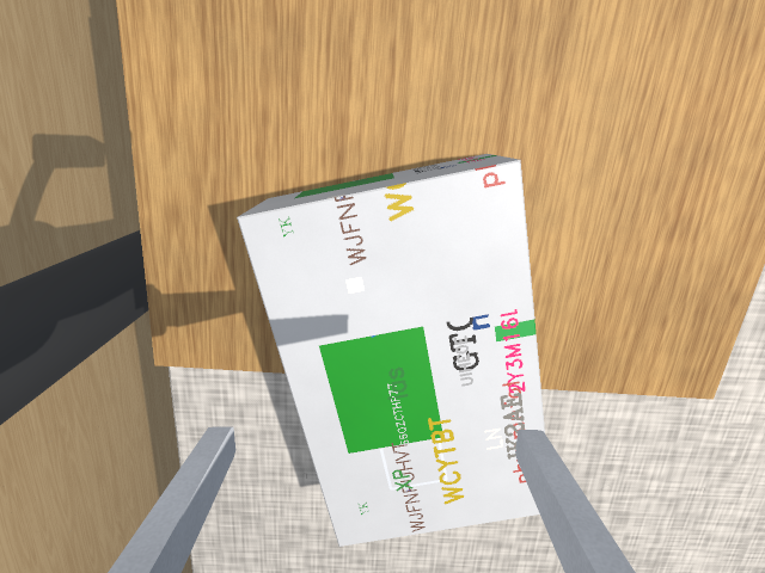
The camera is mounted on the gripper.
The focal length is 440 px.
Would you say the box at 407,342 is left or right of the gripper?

Right

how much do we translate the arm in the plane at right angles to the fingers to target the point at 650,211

Right: 171 millimetres / up: 40 millimetres

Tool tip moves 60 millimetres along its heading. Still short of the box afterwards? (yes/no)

Yes

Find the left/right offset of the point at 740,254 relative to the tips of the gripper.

Right: 235 millimetres

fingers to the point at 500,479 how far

172 millimetres

